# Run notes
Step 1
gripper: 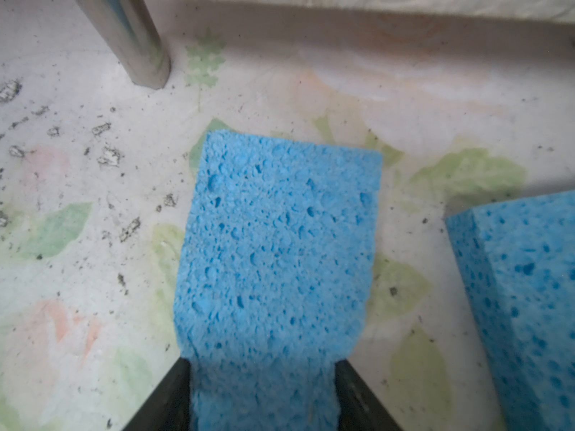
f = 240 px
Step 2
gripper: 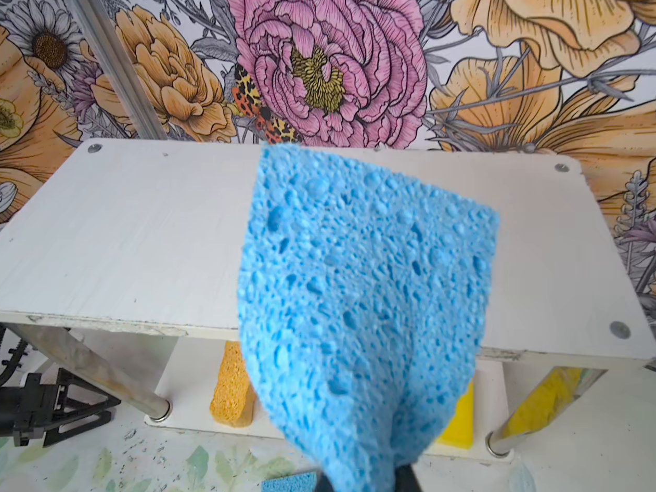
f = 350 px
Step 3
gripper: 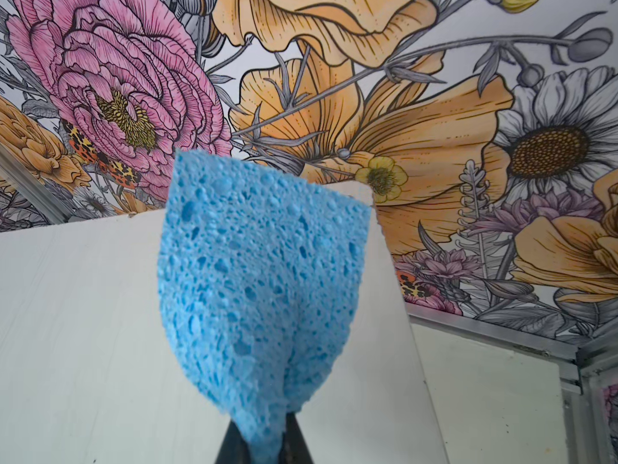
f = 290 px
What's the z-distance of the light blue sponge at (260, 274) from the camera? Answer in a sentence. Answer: From the viewpoint of this photo, the light blue sponge at (260, 274) is 8.7 centimetres away.
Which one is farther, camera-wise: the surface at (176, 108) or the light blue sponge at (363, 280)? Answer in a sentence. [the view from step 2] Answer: In terms of distance to the camera, between the surface at (176, 108) and the light blue sponge at (363, 280) the larger belongs to the surface at (176, 108).
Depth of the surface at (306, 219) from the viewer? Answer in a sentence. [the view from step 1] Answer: The distance from the camera to the surface at (306, 219) is 9.6 centimetres.
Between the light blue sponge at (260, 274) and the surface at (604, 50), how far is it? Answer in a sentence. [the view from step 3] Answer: In the real scene, the surface at (604, 50) and the light blue sponge at (260, 274) are separated by 29.6 centimetres, point to point.
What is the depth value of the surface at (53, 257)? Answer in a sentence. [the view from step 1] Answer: The camera is separated from the surface at (53, 257) by 9.7 centimetres.
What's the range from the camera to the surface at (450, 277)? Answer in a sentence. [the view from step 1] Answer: The image puts the surface at (450, 277) at a depth of 11.1 centimetres.
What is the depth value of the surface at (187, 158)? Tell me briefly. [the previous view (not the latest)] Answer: The surface at (187, 158) sits 37.4 centimetres from the camera.
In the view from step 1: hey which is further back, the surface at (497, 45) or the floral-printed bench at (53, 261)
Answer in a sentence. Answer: Comparing the floral-printed bench at (53, 261) and the surface at (497, 45), the more distant object is the surface at (497, 45).
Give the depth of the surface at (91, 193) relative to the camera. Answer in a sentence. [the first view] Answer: The z-distance from the camera to the surface at (91, 193) is 10.6 centimetres.
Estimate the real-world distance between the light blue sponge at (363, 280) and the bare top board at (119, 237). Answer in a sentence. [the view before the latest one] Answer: Measured in 3D, the distance from the light blue sponge at (363, 280) to the bare top board at (119, 237) is 28.4 centimetres.
